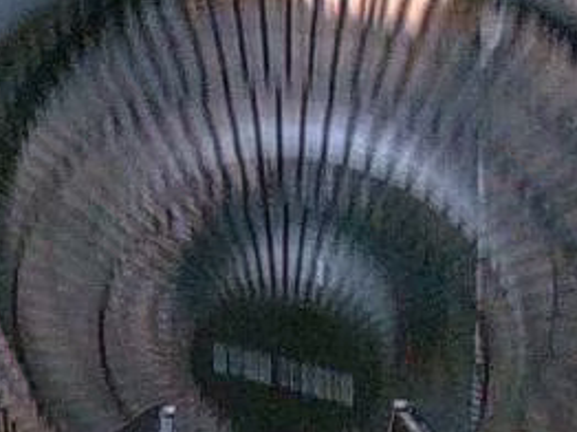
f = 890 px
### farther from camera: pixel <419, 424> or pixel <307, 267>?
pixel <307, 267>

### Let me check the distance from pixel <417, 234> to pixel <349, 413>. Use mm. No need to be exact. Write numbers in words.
seventy-six millimetres

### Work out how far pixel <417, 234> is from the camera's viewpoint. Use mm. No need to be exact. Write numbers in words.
three hundred twenty-four millimetres

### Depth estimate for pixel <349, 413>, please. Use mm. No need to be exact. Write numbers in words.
three hundred forty-five millimetres

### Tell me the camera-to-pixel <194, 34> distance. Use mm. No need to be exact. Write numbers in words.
three hundred sixteen millimetres

